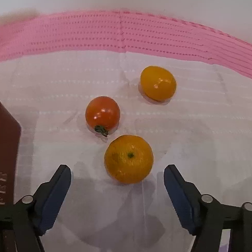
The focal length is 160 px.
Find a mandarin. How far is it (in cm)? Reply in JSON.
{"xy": [128, 158], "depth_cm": 10.9}
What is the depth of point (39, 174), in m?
0.123
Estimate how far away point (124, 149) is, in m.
0.112
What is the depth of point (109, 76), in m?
0.179
